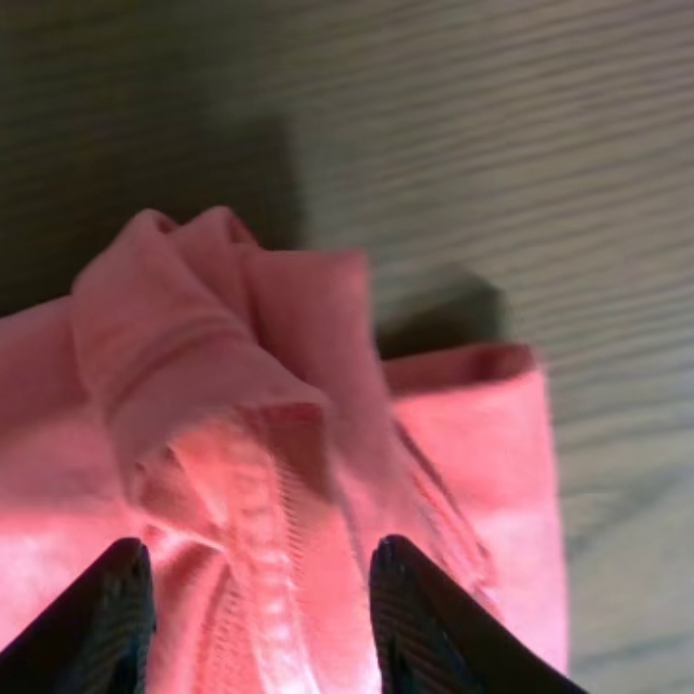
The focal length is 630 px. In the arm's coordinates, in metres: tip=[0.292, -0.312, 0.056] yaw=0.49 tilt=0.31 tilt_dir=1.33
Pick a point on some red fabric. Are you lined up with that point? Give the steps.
Red fabric: pixel (178, 411)
Going straight down, the gripper lands at: (239, 522)
Gap right in the picture ≈ -0.009 m
Gap up in the picture ≈ 0.019 m
Picture right, in the arm's axes = (cos(yaw), sin(yaw)) = (cos(0.49), sin(0.49)) = (0.882, 0.471)
Picture up, in the arm's axes = (-sin(yaw), cos(yaw)) = (-0.471, 0.882)
Move = gap right × picture right + gap up × picture up = -0.009 × (0.882, 0.471) + 0.019 × (-0.471, 0.882) = (-0.017, 0.013) m
Goal = tip + move = (0.292, -0.312) + (-0.017, 0.013) = (0.275, -0.299) m
Distance to move = √((-0.017)² + 0.013²) = 0.021 m
Lined up (within 0.02 m)? 0.021 ≥ 0.02, so no
